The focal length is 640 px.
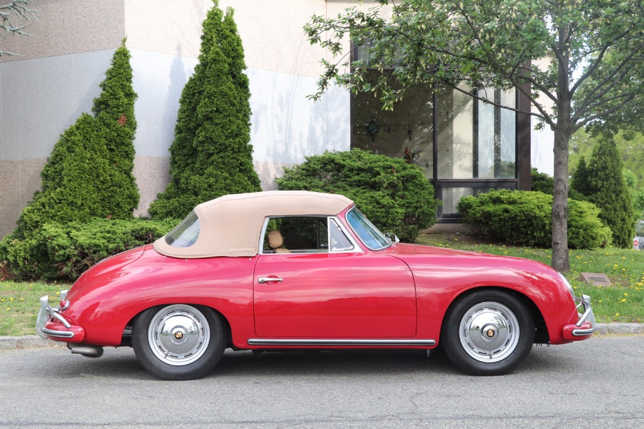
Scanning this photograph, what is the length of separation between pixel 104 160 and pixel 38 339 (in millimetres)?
4495

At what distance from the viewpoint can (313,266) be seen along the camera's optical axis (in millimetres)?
5379

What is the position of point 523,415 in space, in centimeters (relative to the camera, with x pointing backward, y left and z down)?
(-431, -135, 135)

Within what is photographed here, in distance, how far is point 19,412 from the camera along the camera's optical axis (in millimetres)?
4480

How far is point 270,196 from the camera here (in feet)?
19.0

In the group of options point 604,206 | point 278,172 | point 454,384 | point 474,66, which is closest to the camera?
point 454,384

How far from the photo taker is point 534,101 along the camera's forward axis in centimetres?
1068

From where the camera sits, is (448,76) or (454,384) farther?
(448,76)

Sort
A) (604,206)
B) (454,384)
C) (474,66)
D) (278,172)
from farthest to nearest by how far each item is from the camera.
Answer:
(604,206) → (278,172) → (474,66) → (454,384)

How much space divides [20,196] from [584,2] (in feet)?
33.7

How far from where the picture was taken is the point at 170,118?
11906 millimetres

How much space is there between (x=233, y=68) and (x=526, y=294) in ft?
25.3

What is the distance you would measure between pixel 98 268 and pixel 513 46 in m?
6.51

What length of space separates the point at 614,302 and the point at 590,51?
15.0 ft

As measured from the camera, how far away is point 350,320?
5266 millimetres

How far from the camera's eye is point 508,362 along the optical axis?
5.36 m

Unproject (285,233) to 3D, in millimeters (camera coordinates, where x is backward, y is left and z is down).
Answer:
(-5738, 327, 169)

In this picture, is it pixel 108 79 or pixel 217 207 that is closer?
pixel 217 207

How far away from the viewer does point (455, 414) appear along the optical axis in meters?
4.35

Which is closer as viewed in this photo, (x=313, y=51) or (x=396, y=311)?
(x=396, y=311)

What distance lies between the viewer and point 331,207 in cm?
566

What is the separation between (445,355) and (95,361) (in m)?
3.37

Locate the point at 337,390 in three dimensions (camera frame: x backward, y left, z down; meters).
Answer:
(-5.03, -0.12, 1.37)
